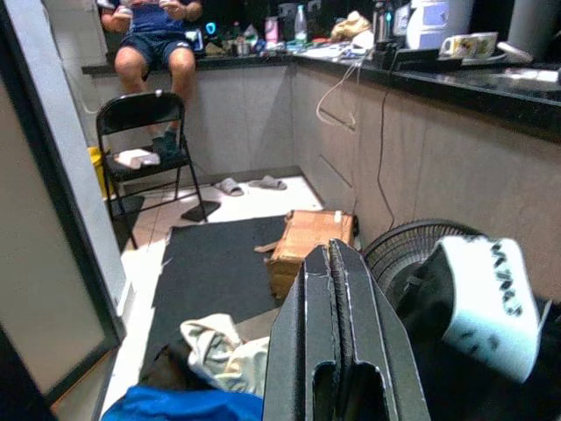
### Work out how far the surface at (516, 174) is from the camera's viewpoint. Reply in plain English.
From where the picture was taken, the surface at (516, 174) is about 68.0cm away.

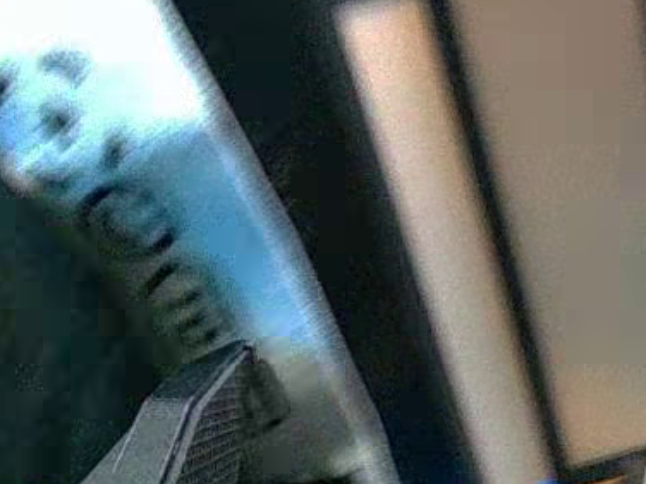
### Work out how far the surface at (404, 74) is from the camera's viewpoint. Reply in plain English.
From where the picture was taken, the surface at (404, 74) is about 88.6cm away.

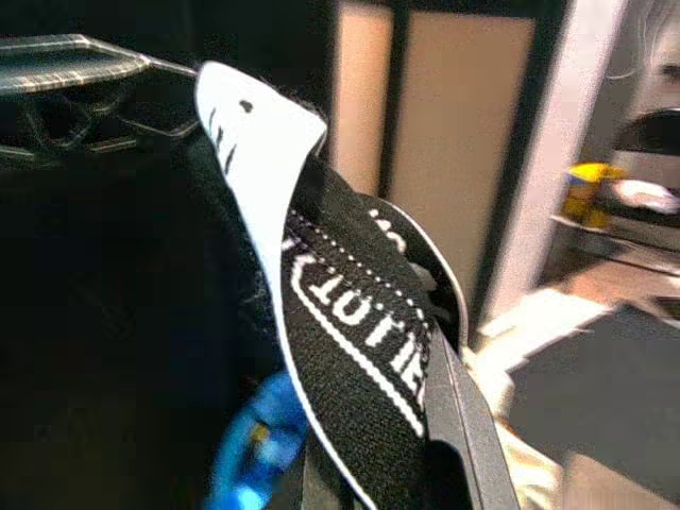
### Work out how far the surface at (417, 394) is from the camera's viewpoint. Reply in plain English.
From where the picture was taken, the surface at (417, 394) is about 7.1cm away.

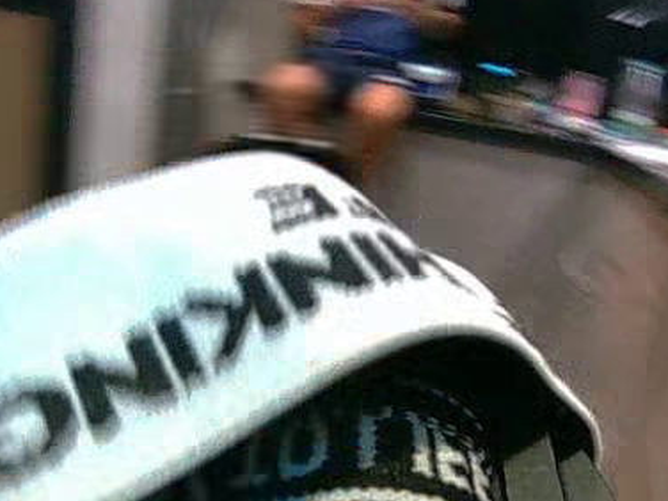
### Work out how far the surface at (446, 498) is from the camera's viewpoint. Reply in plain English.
From where the picture was taken, the surface at (446, 498) is about 6.5cm away.

